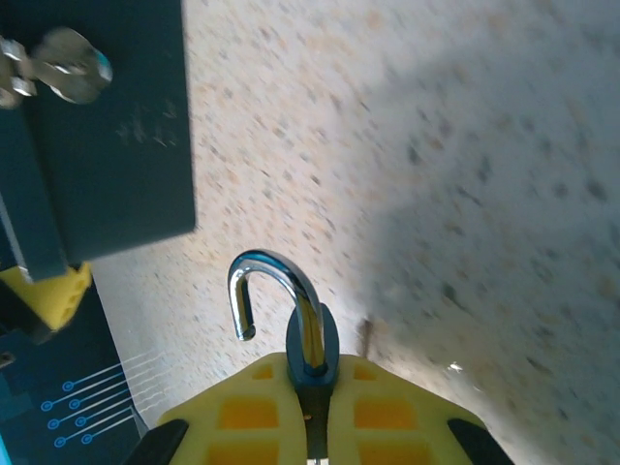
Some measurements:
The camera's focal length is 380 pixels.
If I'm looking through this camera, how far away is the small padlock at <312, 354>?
Approximately 0.079 m.

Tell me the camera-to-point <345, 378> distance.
Maybe 0.079 m.

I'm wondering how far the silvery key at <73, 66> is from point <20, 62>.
Roughly 0.014 m.

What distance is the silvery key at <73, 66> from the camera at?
Estimated at 0.127 m.

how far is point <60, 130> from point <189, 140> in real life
I'd say 0.050 m.

